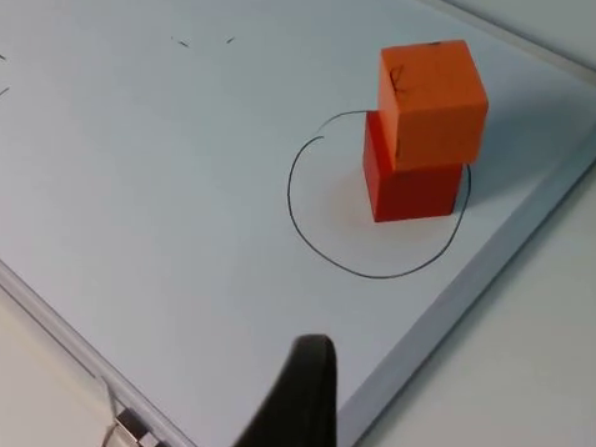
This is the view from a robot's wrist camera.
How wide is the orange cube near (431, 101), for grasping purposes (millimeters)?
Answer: around 64 millimeters
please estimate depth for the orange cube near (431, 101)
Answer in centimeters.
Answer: around 41 centimeters
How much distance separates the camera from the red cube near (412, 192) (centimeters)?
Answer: around 46 centimeters
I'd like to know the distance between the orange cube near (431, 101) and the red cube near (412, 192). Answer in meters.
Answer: around 0.07 meters
